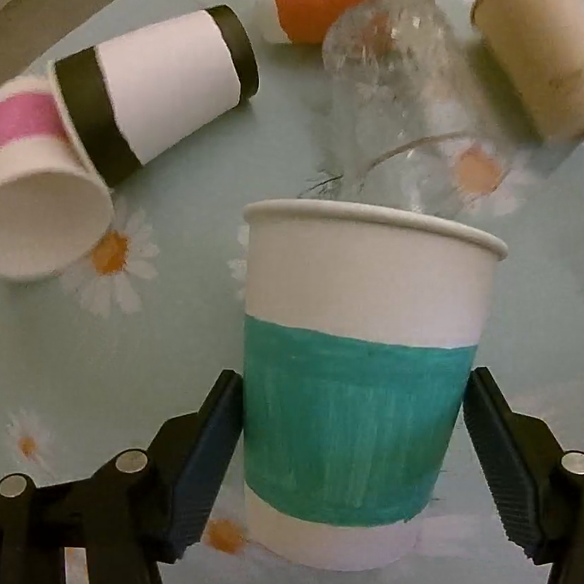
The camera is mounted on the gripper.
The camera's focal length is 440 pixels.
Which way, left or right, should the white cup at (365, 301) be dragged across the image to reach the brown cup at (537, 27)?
right
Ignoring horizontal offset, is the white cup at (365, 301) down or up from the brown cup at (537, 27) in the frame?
down
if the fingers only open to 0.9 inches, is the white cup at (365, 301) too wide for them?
yes
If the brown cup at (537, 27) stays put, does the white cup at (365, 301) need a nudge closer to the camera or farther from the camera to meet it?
farther
